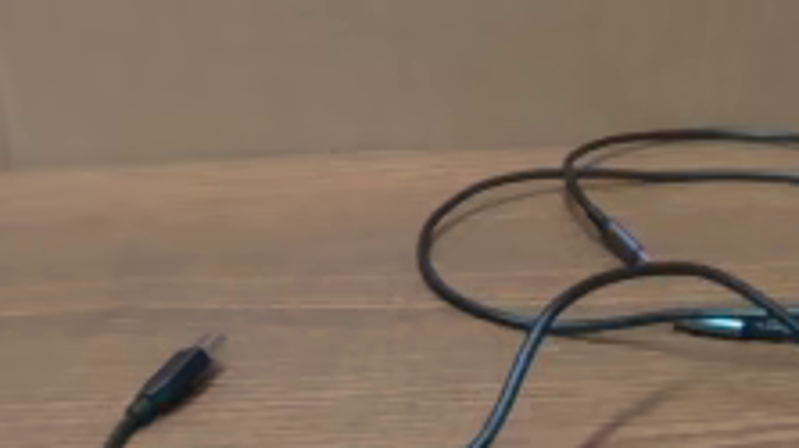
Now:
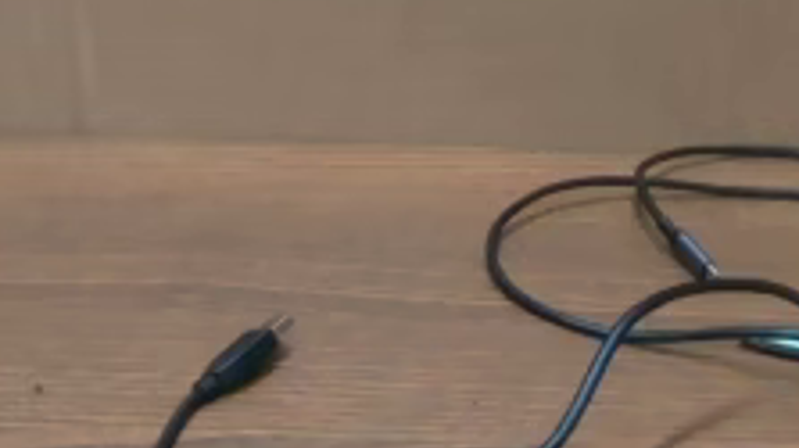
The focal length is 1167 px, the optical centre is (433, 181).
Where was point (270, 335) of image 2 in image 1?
[201, 353]
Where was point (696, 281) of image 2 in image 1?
[625, 268]
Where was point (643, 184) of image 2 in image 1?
[572, 175]
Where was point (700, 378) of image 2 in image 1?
[634, 363]
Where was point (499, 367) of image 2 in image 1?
[434, 368]
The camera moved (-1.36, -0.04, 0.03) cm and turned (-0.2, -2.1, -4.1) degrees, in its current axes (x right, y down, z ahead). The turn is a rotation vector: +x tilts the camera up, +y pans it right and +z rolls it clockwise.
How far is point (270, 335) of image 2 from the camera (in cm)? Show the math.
Same point in image 1: (201, 353)
Lens distortion: small
With the camera's turn undone = (201, 353) rotated by (0.2, 2.1, 4.1) degrees = (234, 332)
Disparity in x = 234 - 270 = -36 px
Pixels from centre = 234 - 433 = -199 px
Depth = (focal length * move right - pixels from centre * move ahead) / disparity = (1167 * (-1.36) - (-199) * 0.03) / (-36) = (-1587.12 - (-5.97)) / (-36) = -1581.15 / (-36) = 43.9 cm
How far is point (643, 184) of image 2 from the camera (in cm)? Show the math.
Same point in image 1: (572, 175)
Lens distortion: small
With the camera's turn undone = (572, 175) rotated by (0.2, 2.1, 4.1) degrees = (616, 182)
Disparity in x = 616 - 643 = -27 px
Pixels from centre = 616 - 433 = 183 px
Depth = (focal length * move right - pixels from centre * move ahead) / disparity = (1167 * (-1.36) - 183 * 0.03) / (-27) = (-1587.12 - 5.49) / (-27) = -1592.61 / (-27) = 59.0 cm
